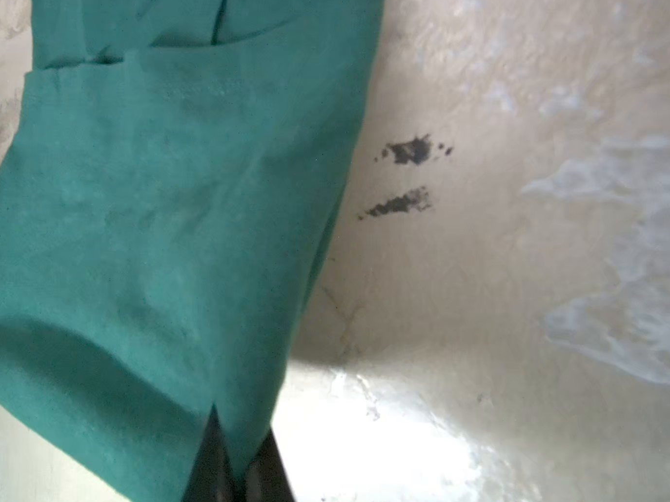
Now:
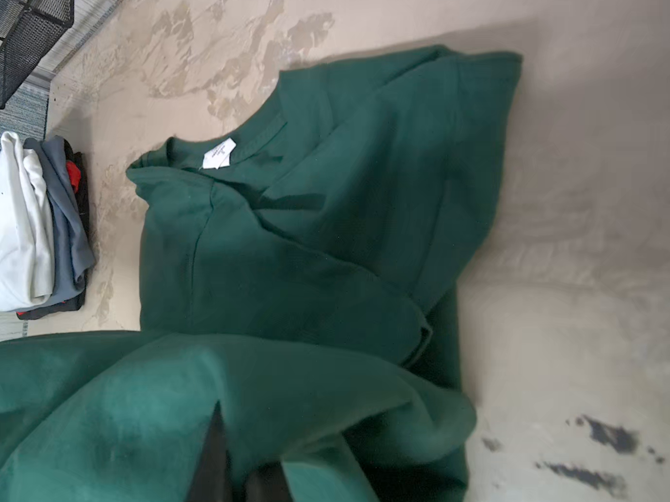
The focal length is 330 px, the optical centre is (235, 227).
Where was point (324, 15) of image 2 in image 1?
out of view
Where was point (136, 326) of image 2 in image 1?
hidden
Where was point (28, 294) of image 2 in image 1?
out of view
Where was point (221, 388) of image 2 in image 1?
moved
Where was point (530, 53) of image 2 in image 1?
out of view
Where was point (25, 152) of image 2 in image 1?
out of view
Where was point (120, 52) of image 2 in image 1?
out of view
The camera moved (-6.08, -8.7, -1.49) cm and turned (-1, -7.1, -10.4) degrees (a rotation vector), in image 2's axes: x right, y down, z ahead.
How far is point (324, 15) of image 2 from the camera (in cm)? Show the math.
Match in image 1: out of view, so can't triangulate
Estimated depth ≈ 22.8 cm
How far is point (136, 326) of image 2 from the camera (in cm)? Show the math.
Match in image 1: hidden, so can't triangulate
Estimated depth ≈ 36.0 cm
